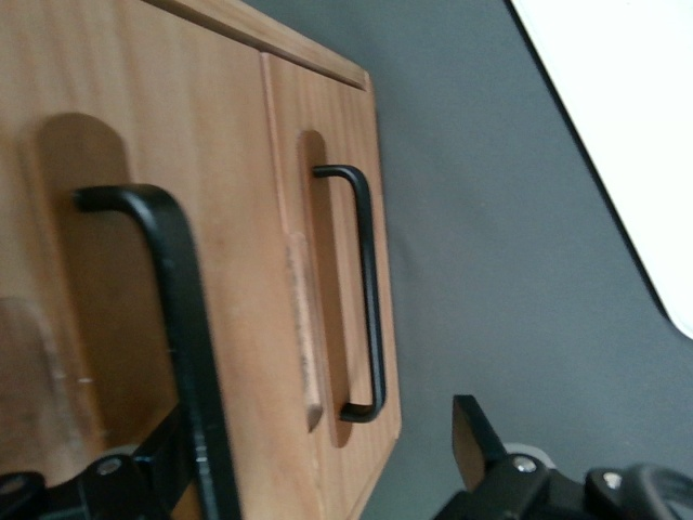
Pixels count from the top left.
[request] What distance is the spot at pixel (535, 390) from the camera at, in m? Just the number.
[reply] 0.373
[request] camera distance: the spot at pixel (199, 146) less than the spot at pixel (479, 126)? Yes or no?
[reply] yes
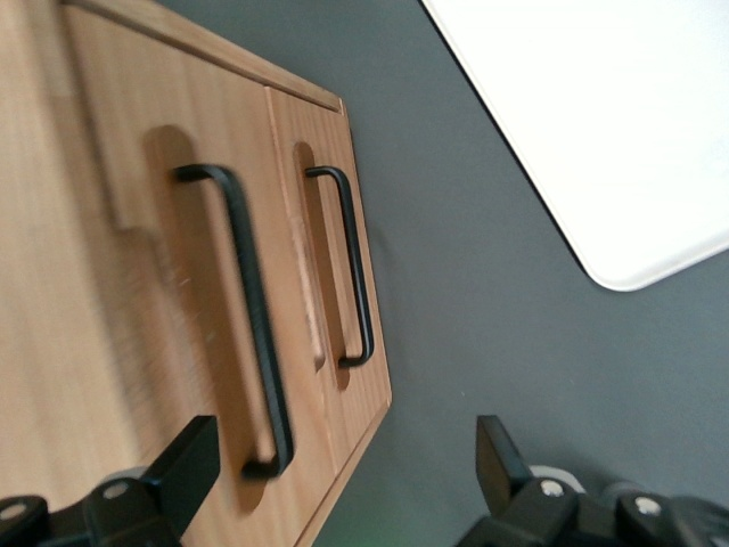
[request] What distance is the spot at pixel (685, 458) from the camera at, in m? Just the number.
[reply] 0.431
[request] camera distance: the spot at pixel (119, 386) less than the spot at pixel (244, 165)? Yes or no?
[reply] yes
